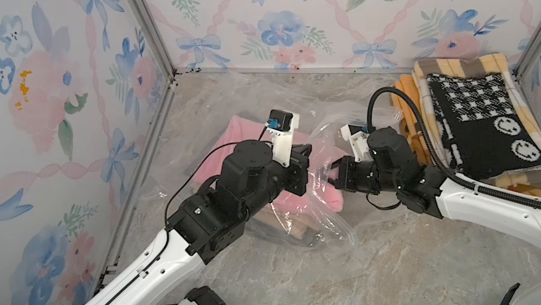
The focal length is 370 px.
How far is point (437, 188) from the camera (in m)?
0.601
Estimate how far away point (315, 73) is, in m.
1.236
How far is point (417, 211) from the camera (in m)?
0.627
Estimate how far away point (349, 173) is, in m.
0.715
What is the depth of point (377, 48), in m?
1.212
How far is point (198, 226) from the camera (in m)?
0.495
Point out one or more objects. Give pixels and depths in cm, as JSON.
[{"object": "black white knit blanket", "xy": [450, 93], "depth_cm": 100.9}]
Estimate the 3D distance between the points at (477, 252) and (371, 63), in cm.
66.7
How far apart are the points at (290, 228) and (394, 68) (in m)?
0.710
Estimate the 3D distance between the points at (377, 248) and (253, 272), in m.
0.294
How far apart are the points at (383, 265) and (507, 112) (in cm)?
50.7
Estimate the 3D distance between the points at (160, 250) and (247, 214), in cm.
12.7
